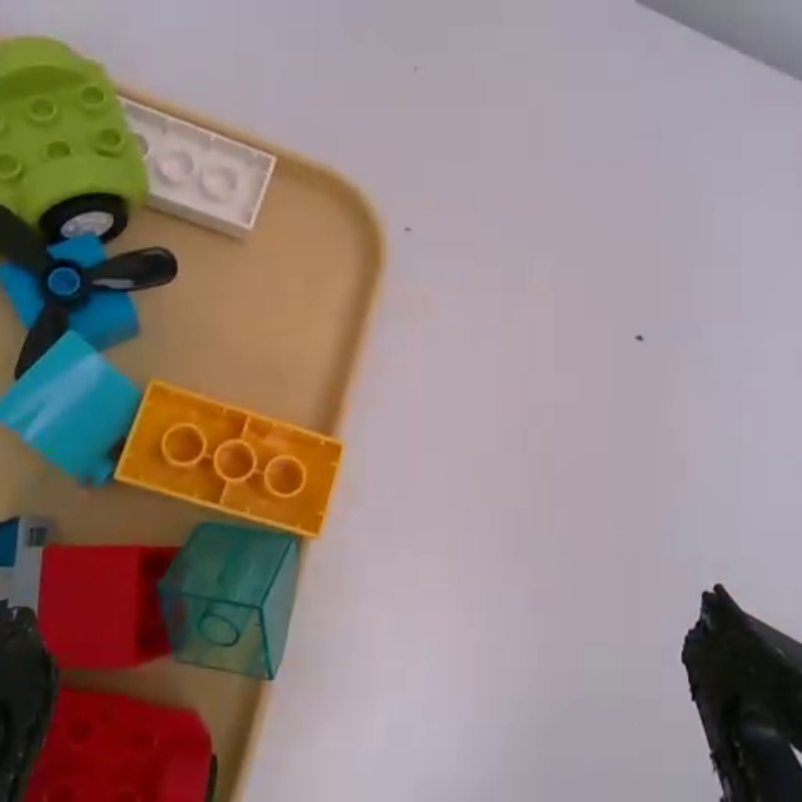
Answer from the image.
(1) Moving the black propeller only sideways to close the gap with the teal block located at (228, 592), does it go right or left? Format: JSON
Solution: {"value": "right"}
(2) Which way in the image should the teal block located at (228, 592) be dragged so it ends up nearer the black propeller, right or left? Format: JSON
Solution: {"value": "left"}
(3) Starting a slow upward pan at the bottom of the picture, which would a viewer see before the other: the black propeller or the teal block located at (228, 592)? Format: JSON
Solution: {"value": "the teal block"}
